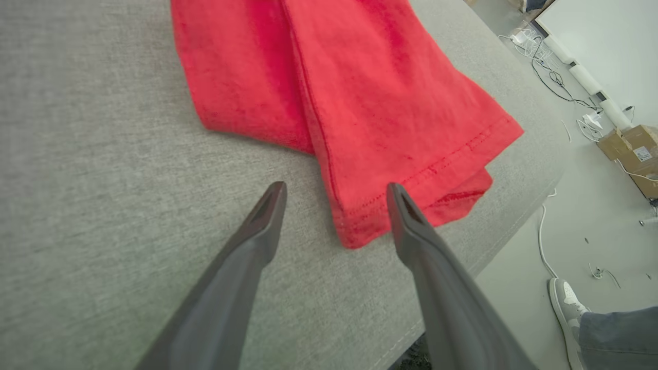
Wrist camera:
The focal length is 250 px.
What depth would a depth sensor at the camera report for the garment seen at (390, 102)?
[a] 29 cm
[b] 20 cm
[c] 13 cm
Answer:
[c]
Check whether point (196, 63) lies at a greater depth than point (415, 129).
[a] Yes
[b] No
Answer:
[b]
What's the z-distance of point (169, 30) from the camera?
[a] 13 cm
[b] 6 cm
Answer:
[a]
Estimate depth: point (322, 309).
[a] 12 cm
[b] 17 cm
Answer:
[a]
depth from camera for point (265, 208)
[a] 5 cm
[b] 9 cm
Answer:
[b]
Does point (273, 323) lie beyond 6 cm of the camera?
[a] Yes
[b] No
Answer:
[a]
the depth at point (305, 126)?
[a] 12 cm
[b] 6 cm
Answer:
[a]
